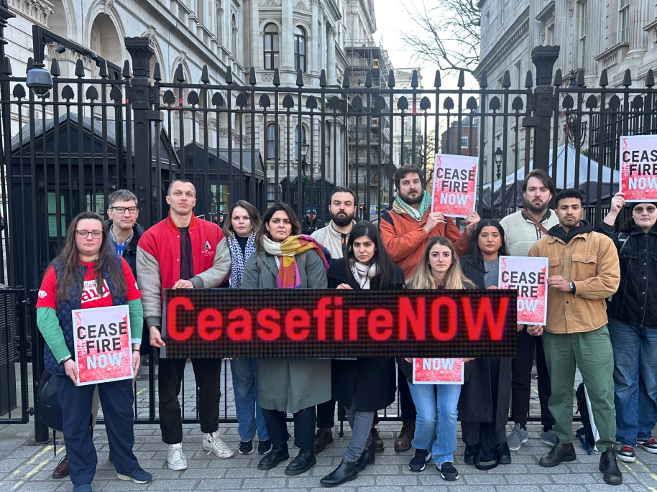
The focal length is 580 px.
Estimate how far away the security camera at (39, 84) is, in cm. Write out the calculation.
Edges: (39, 66), (39, 97)
True span ≈ 29.2 cm
Span in pixels = 97 - 66 = 31 px
Depth = focal length × true span / span in pixels = 580 × 29.2 / 31 = 546.3 cm
